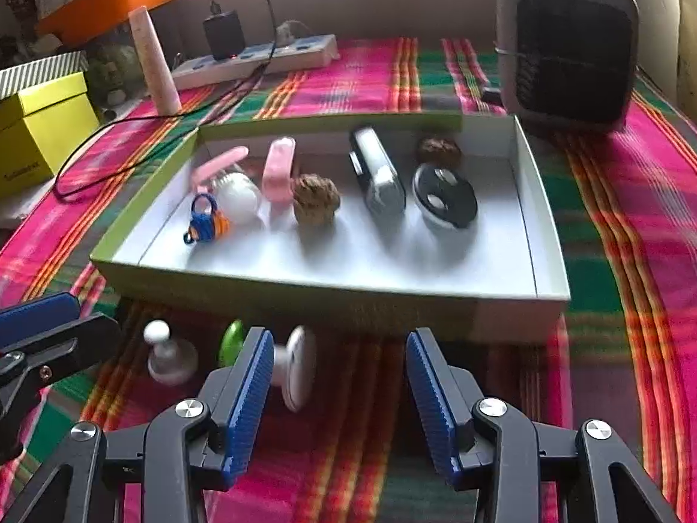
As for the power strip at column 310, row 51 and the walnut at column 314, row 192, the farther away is the power strip.
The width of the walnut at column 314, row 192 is 2.6 cm.
